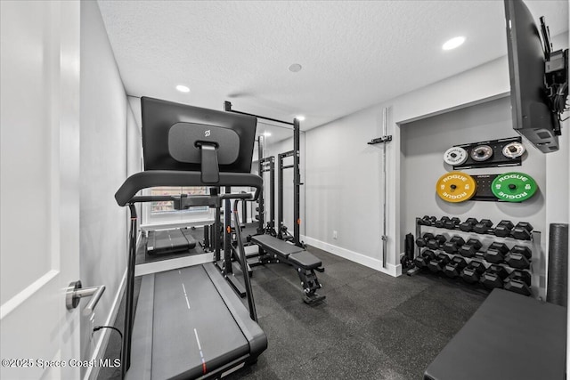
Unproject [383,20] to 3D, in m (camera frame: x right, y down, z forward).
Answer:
(0.82, -1.42, 1.70)

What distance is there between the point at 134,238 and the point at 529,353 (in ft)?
7.38

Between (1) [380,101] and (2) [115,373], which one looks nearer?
(2) [115,373]

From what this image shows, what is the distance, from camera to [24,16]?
438 mm

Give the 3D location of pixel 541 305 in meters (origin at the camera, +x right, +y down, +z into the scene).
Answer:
(1.64, 0.74, 1.30)

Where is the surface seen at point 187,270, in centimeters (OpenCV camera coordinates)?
(-130, 107, 271)

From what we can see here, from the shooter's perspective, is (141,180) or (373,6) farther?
(373,6)

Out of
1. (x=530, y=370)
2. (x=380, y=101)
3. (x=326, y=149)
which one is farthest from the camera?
(x=326, y=149)

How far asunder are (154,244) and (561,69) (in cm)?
467

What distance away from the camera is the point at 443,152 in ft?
10.0

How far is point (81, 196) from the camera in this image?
130cm

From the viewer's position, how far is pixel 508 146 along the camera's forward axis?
2.45 metres

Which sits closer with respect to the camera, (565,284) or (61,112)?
(61,112)

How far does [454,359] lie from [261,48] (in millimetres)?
2655

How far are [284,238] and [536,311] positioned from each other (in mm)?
2826

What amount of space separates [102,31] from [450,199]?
14.2 ft

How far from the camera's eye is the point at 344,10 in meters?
1.61

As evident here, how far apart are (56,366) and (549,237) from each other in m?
3.27

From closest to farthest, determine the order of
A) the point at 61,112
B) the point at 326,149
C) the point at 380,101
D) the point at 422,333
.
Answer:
the point at 61,112 → the point at 422,333 → the point at 380,101 → the point at 326,149

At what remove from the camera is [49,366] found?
47cm

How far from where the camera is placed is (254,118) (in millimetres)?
1342

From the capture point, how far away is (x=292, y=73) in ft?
8.20

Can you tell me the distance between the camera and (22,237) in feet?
1.39
